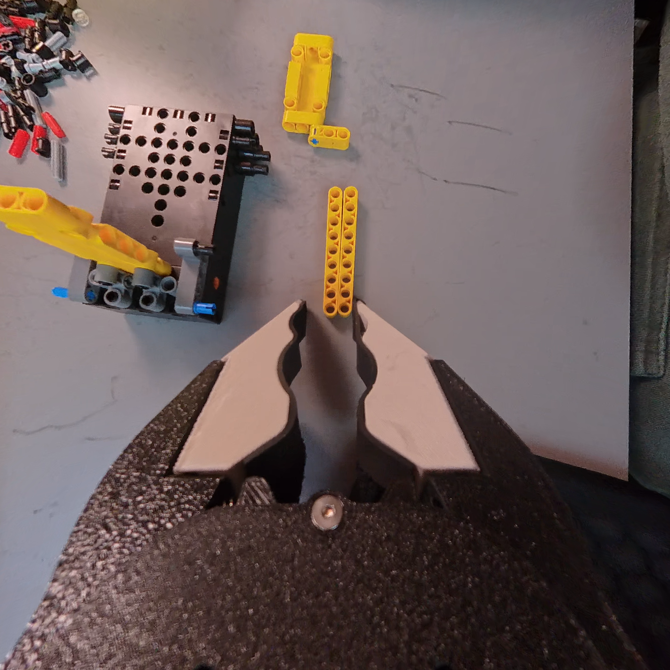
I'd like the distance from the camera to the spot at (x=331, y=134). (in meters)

Roughly 0.16 meters.

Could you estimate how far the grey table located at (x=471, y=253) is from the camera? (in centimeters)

Roughly 16 centimeters.

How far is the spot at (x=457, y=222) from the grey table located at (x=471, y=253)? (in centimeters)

Roughly 2 centimeters.

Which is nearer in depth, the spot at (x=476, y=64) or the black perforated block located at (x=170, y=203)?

The black perforated block located at (x=170, y=203).

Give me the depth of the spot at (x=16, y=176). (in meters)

Roughly 0.16 meters.

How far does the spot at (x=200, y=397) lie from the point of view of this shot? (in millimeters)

Roughly 81 millimeters.

